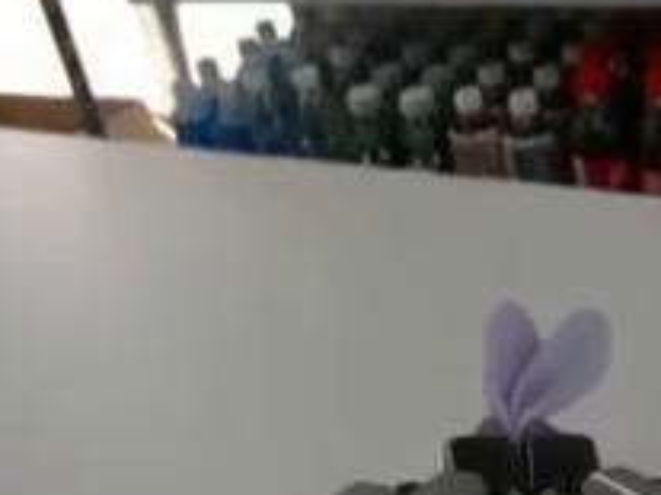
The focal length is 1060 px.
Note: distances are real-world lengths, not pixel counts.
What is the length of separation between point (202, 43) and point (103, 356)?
1.925m

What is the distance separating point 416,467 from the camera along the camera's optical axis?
0.319 m

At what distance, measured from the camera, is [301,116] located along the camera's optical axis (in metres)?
1.298

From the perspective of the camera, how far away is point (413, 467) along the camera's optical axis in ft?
1.049

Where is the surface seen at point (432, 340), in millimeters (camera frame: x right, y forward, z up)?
(37, 372, -32)

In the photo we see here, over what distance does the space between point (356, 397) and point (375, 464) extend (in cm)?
3.6

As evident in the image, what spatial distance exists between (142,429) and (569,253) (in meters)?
0.166

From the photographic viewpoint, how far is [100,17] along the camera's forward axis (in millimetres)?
2461

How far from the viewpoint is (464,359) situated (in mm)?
357

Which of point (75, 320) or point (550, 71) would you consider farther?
point (550, 71)

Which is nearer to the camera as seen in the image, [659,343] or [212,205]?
[659,343]

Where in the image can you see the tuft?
(541,359)

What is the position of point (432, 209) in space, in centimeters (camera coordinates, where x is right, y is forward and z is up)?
(4.5, 45.5, 1.6)

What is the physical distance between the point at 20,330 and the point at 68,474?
0.112 meters

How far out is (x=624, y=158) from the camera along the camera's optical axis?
1.017m

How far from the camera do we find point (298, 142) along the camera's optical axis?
1309 millimetres

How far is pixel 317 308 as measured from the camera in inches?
16.27
